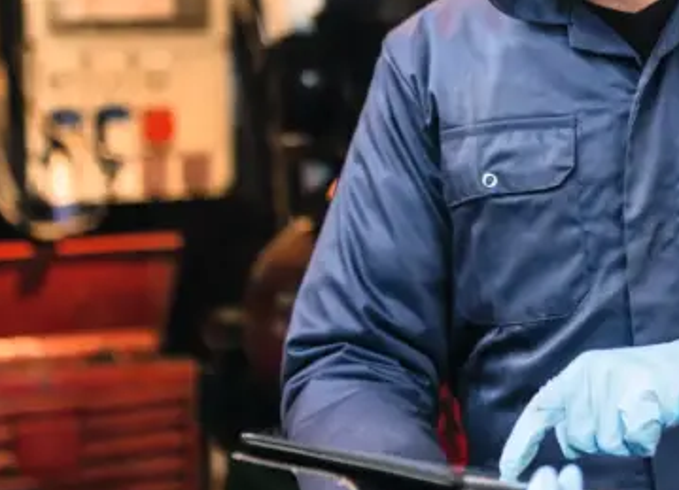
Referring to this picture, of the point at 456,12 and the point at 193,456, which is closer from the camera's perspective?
the point at 456,12

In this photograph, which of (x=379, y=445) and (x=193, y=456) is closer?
(x=379, y=445)

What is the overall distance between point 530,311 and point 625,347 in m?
0.12

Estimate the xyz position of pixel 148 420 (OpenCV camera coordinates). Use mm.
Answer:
(-557, 513, 3884)

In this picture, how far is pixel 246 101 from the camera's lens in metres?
4.22

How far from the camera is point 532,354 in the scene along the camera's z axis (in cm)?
132

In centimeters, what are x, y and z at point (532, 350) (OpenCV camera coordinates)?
(20, 11, 133)

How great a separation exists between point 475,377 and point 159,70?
108 inches

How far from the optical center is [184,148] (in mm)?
4139

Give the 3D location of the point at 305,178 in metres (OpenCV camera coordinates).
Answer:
(-0.09, -0.19, 3.64)

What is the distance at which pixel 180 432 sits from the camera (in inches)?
155

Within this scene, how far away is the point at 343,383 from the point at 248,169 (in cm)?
301

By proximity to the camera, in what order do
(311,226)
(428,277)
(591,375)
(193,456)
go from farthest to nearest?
(193,456), (311,226), (428,277), (591,375)

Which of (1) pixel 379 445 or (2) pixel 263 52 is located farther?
(2) pixel 263 52

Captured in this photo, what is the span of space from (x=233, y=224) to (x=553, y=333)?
3.10 meters

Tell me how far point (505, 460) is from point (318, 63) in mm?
2638

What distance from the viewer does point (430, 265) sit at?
1371mm

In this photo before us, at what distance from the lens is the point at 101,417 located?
12.6ft

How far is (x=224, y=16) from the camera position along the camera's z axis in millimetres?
4031

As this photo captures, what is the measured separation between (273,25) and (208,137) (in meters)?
0.42

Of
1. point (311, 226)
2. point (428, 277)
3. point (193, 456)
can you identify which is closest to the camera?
point (428, 277)

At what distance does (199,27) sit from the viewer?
3.99 m

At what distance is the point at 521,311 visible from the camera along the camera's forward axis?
1323 mm
